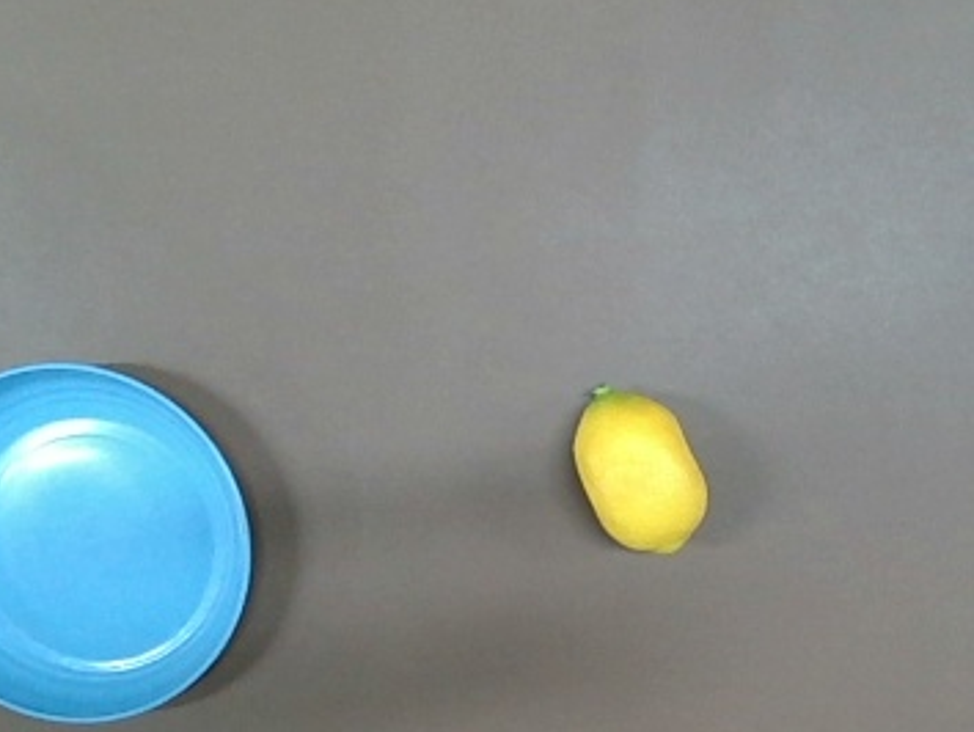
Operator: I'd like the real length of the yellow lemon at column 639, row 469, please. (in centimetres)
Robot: 9.4 cm
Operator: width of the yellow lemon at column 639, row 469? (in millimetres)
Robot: 61 mm
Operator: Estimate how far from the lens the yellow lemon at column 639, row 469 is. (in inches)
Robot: 20.8 in
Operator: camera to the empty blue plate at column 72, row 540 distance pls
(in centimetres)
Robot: 59.1 cm
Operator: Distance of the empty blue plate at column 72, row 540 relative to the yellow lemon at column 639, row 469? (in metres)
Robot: 0.324 m
